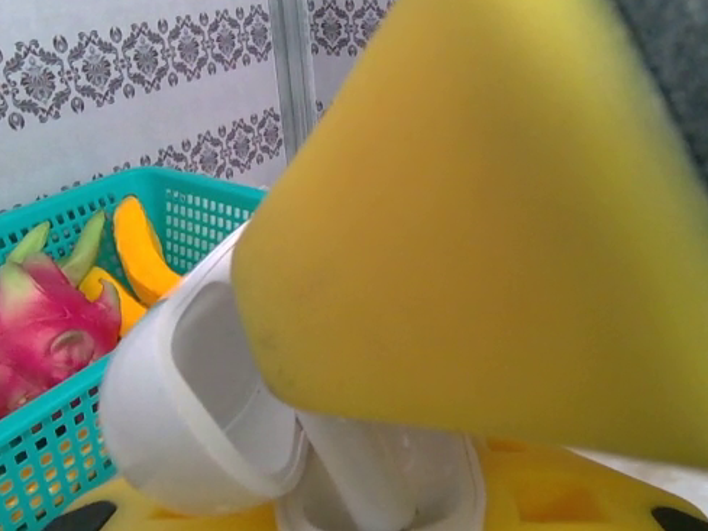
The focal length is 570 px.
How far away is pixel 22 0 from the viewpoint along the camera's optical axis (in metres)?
0.478

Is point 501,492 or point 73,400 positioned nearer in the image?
point 501,492

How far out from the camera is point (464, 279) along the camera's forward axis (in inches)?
1.33

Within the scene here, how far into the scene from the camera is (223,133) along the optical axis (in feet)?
2.336

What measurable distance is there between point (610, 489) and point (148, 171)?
0.569 metres

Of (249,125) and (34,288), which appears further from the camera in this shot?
(249,125)

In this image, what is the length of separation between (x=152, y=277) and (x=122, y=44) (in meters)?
0.261

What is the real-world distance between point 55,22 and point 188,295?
1.825 feet

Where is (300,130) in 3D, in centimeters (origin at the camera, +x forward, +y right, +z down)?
(80.5, -7.6, -19.2)

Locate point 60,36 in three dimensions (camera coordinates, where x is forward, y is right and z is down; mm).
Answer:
(513, -266, -207)

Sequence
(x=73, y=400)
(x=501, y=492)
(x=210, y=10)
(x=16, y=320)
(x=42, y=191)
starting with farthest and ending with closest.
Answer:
(x=210, y=10)
(x=42, y=191)
(x=16, y=320)
(x=73, y=400)
(x=501, y=492)

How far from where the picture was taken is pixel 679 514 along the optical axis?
0.061m

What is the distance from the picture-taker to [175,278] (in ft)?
1.522

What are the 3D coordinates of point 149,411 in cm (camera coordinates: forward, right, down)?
(4.8, -1.7, 1.2)

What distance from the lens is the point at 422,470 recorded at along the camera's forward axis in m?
0.062

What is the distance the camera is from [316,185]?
0.041 meters

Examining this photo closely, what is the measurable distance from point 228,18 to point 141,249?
1.112ft

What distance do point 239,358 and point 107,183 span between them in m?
0.547

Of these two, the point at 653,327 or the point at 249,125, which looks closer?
the point at 653,327

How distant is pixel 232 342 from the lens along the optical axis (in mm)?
64

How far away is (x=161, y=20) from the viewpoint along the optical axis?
0.598 meters

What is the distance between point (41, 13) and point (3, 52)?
5.0 centimetres

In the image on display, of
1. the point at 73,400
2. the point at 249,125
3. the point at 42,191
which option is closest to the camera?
the point at 73,400
